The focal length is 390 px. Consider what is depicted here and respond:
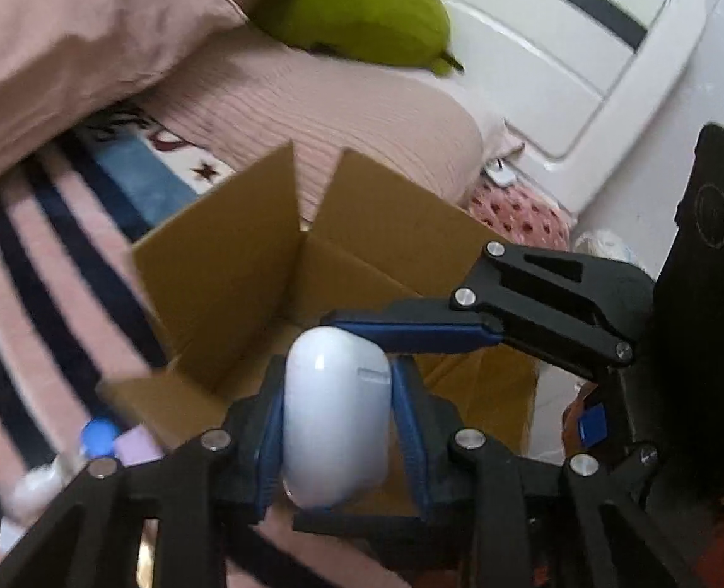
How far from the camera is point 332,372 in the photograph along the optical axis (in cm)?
10.2

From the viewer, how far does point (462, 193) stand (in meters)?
0.468

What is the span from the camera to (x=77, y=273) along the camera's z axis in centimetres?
28.4

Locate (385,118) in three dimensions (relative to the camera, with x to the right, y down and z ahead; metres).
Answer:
(0.030, -0.210, 0.430)

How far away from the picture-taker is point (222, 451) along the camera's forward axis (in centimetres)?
7.4

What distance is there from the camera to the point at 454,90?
0.529 meters

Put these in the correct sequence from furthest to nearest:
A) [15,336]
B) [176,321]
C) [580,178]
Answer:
1. [580,178]
2. [15,336]
3. [176,321]

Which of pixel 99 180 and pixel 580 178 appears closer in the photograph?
pixel 99 180

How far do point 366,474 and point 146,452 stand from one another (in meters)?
0.175

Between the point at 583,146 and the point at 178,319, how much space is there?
2.215 ft

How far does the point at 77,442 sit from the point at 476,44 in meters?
0.774

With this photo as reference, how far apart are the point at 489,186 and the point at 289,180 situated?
448 mm

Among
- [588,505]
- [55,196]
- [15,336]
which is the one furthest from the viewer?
[55,196]

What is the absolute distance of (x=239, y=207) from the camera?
195 mm

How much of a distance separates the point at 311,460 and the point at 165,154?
43.6 centimetres

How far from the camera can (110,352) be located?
261 mm

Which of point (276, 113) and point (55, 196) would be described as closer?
point (55, 196)

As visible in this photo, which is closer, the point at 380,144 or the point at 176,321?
the point at 176,321

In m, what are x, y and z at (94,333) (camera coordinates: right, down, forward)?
(-0.219, 0.036, 0.263)

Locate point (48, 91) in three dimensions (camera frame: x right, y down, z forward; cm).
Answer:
(-31.8, -20.1, 25.5)

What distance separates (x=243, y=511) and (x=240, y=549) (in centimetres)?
21.1

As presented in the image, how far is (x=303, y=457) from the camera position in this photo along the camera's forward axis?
0.096m

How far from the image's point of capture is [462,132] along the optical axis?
0.480 meters
